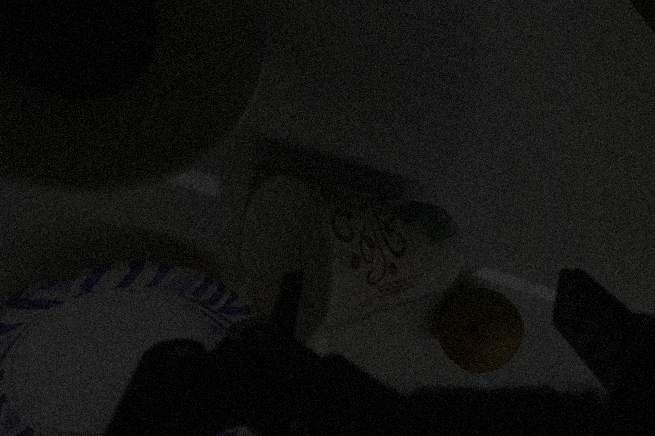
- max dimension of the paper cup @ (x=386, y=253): 12.8 cm
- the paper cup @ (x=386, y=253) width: 7.5 cm
